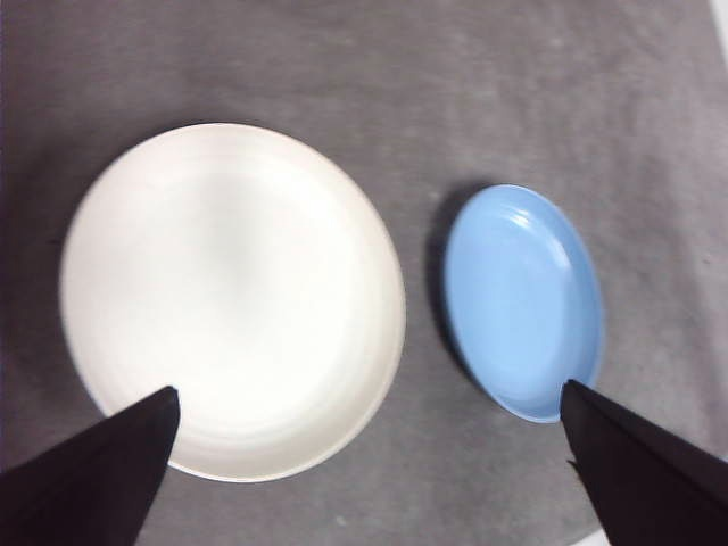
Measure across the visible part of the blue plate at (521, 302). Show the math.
Physical span ~ 19.8 cm
Edge pixels: (505, 185), (539, 422)
Apparent span = sqrt((539 - 505)**2 + (422 - 185)**2) = 239 px
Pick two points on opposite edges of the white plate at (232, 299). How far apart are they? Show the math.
Physical span ~ 20.8 cm
Edge pixels: (91, 189), (375, 410)
Apparent span = sqrt((375 - 91)**2 + (410 - 189)**2) = 360 px
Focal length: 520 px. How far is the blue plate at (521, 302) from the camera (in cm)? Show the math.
Depth = focal length * physical span / apparent span = 520 * 19.8 / 239 = 43.1 cm
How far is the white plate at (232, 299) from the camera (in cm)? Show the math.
Depth = focal length * physical span / apparent span = 520 * 20.8 / 360 = 30.0 cm
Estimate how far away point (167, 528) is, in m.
0.270
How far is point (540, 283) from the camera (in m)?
0.473
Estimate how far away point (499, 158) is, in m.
0.490
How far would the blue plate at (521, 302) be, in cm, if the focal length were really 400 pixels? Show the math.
Depth = focal length * physical span / apparent span = 400 * 19.8 / 239 = 33.1 cm
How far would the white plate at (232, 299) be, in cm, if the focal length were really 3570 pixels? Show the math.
Depth = focal length * physical span / apparent span = 3570 * 20.8 / 360 = 206.3 cm
